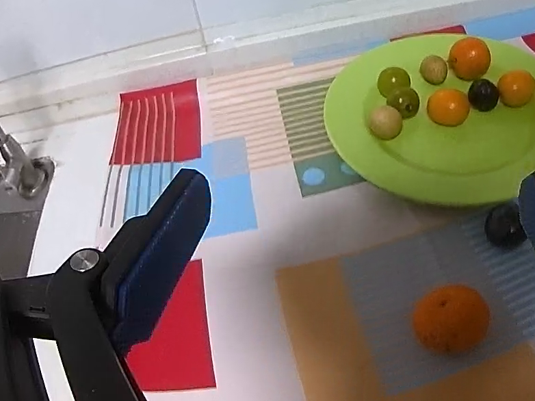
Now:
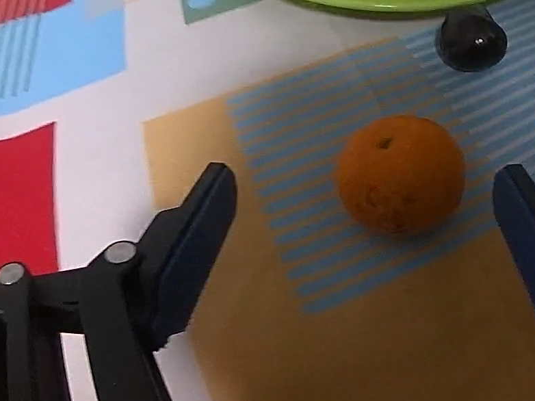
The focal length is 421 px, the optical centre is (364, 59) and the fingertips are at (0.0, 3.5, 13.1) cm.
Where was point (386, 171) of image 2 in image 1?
[442, 319]
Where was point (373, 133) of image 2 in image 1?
[436, 296]
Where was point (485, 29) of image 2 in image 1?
[518, 222]
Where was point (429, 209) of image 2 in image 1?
[467, 340]
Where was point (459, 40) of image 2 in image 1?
[499, 229]
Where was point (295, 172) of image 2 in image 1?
[385, 312]
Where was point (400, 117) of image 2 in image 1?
[456, 286]
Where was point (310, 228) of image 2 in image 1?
[394, 347]
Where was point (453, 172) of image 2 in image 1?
[484, 321]
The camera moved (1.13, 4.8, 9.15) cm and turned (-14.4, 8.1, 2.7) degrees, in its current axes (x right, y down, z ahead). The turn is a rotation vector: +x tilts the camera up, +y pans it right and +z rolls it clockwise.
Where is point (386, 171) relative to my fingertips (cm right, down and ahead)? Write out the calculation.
Match in image 1: (442, 319)
Lens distortion: too large to triangulate
Depth ≈ 12.1 cm
Right of the camera = (x − centre x) × depth / focal length = (386 − 364) × 12.1 / 421 = 0.6 cm
Down from the camera = (y − centre y) × depth / focal length = (171 − 59) × 12.1 / 421 = 3.2 cm
Offset = (right, down, depth) − fingertips = (0.6, 3.2, 12.1) − (0.0, 3.5, 13.1) = (0.6, -0.3, -1.0) cm
Would closing now pinch that exact spot? yes
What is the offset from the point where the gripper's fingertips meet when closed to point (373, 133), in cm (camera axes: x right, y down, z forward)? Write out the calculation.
Match in image 1: (436, 296)
Lens distortion: too large to triangulate
Depth ≈ 13.3 cm
Right of the camera = (x − centre x) × depth / focal length = (373 − 364) × 13.3 / 421 = 0.3 cm
Down from the camera = (y − centre y) × depth / focal length = (133 − 59) × 13.3 / 421 = 2.3 cm
Offset = (right, down, depth) − fingertips = (0.3, 2.3, 13.3) − (0.0, 3.5, 13.1) = (0.3, -1.2, 0.2) cm
Would closing now pinch that exact spot? maybe
